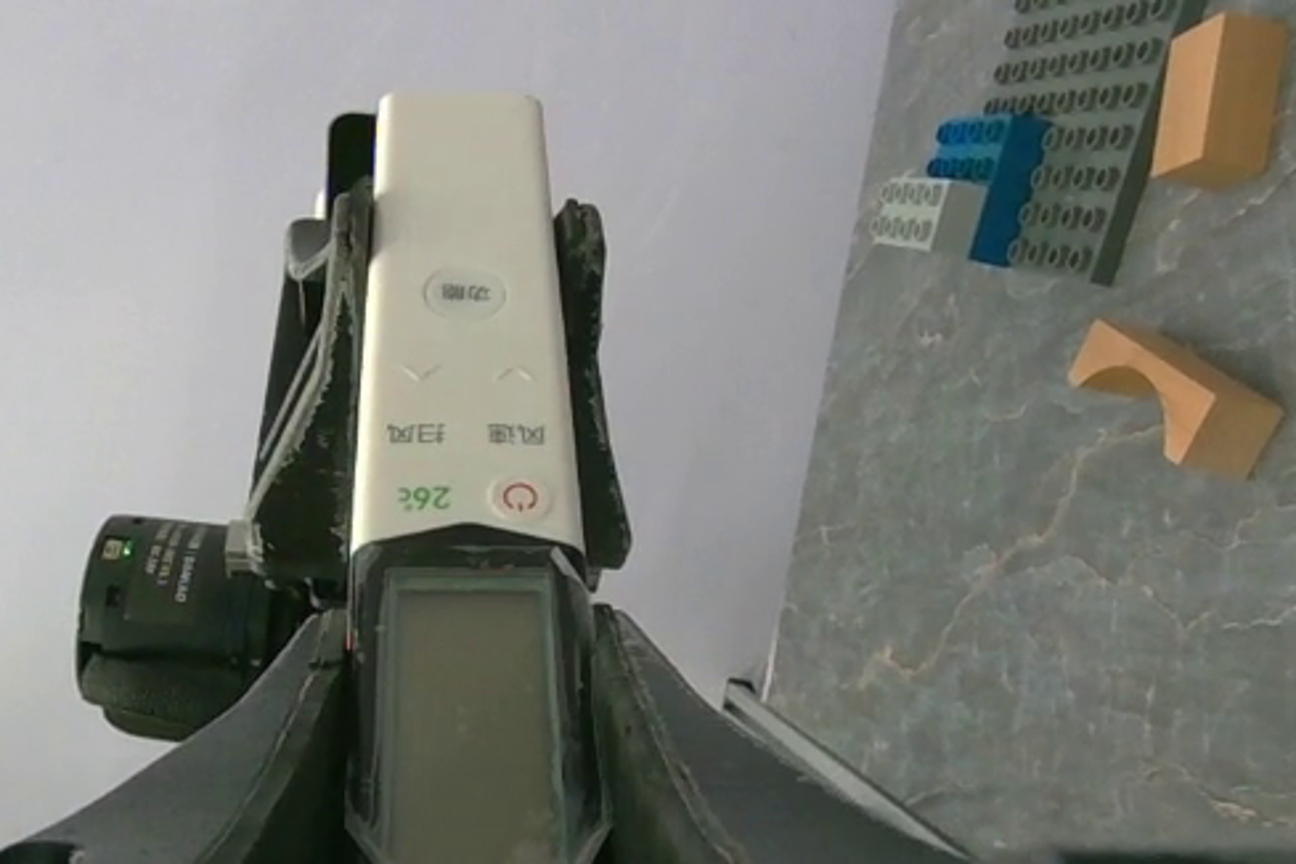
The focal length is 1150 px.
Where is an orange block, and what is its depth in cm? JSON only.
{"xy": [1223, 59], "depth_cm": 37.6}
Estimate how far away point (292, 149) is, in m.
0.72
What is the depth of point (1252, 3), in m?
0.40
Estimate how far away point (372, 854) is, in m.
0.12
